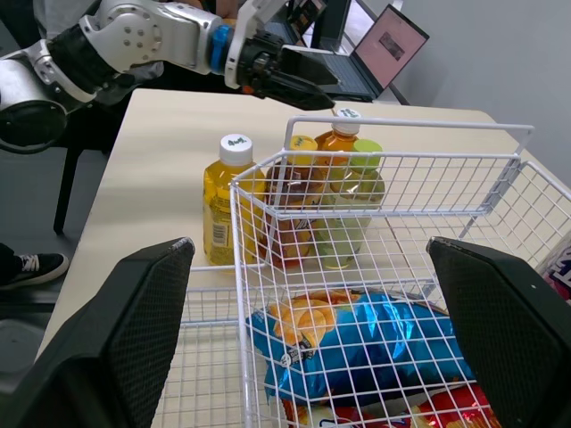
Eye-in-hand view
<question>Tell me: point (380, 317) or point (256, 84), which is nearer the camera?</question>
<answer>point (380, 317)</answer>
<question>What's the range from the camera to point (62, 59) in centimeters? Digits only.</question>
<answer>33.0</answer>
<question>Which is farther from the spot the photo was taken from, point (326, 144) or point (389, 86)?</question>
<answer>point (389, 86)</answer>
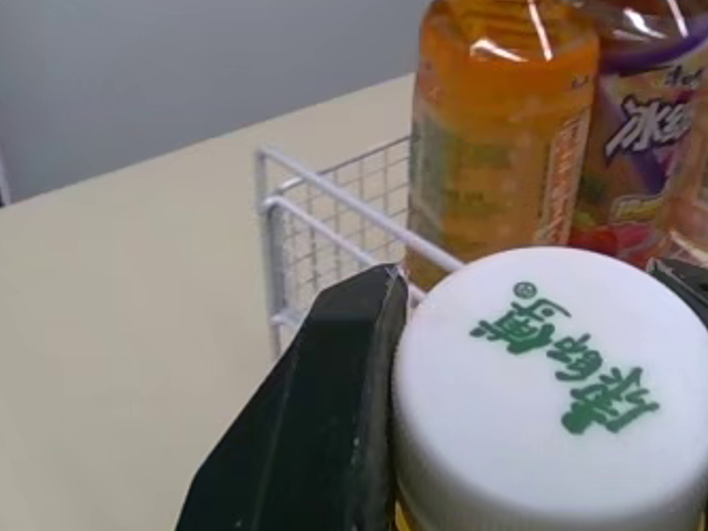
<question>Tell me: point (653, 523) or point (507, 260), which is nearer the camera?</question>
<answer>point (653, 523)</answer>
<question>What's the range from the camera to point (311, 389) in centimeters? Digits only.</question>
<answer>7.3</answer>
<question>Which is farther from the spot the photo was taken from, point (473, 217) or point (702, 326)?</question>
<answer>point (473, 217)</answer>
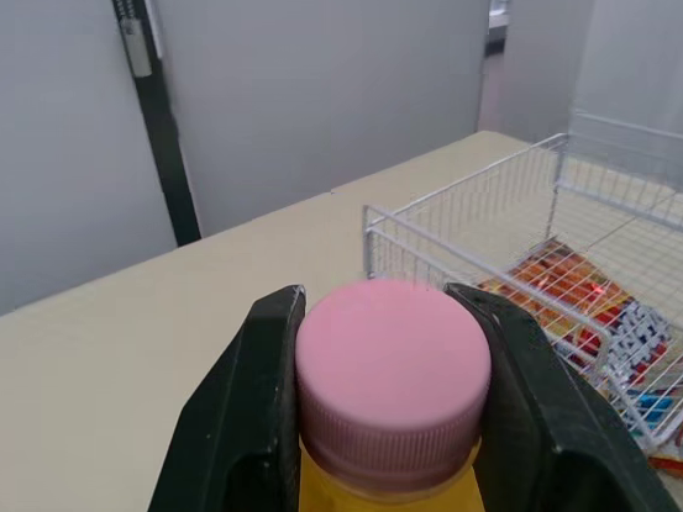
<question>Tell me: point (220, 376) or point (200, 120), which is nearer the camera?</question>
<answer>point (220, 376)</answer>
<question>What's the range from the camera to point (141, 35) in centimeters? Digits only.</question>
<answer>66.3</answer>
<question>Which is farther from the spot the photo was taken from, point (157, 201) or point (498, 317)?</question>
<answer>point (157, 201)</answer>
